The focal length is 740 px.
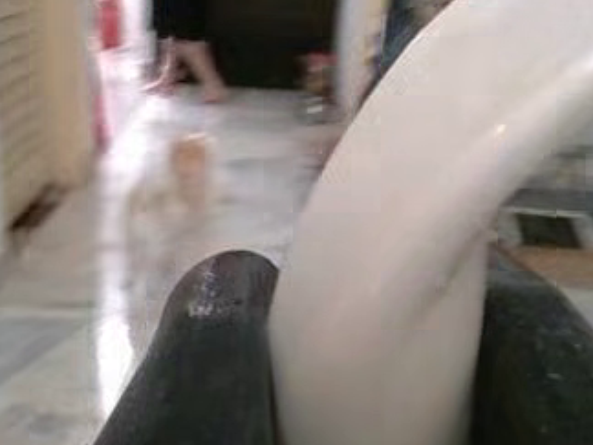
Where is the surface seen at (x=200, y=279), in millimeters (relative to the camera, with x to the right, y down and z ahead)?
(-10, 6, 81)

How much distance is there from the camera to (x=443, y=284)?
2.39 inches

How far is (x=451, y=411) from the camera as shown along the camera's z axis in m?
0.07

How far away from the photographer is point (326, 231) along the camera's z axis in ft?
0.22

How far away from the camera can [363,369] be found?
0.06 metres

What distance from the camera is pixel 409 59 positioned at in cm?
7.1

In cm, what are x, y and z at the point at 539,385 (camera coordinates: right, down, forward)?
(2.0, 1.4, 6.2)

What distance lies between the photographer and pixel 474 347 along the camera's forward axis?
0.217ft

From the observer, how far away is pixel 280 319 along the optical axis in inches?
2.69

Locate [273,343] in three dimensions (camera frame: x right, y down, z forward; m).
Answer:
(-0.002, 0.011, 0.069)

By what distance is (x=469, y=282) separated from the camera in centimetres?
6.3

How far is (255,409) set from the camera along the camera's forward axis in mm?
62
